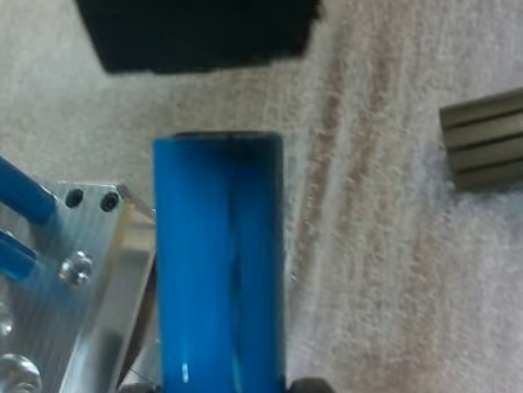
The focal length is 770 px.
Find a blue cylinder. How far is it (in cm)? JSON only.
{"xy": [220, 181], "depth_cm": 8.9}
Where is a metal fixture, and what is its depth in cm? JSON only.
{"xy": [495, 138], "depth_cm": 33.3}
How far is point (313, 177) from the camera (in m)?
0.402
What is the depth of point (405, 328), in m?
0.349
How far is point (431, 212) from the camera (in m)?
0.367
